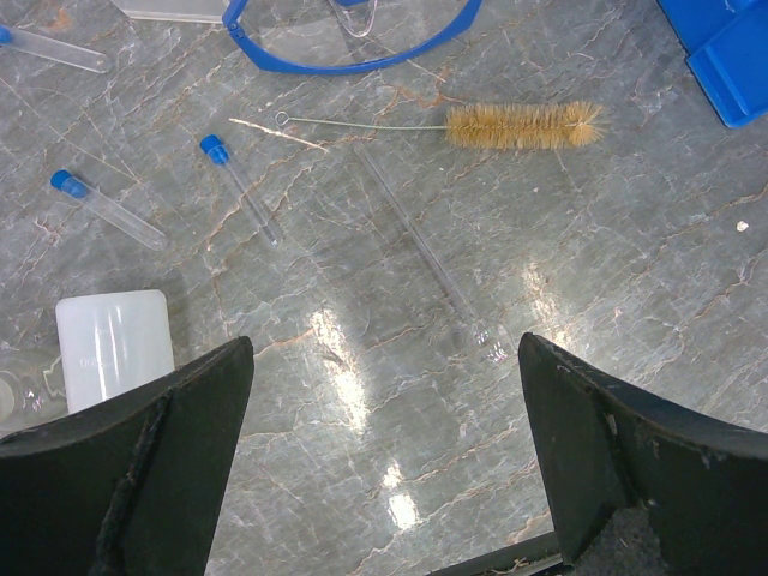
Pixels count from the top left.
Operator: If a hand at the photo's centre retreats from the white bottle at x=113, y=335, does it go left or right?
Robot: right
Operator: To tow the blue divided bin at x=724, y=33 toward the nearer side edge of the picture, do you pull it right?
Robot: yes
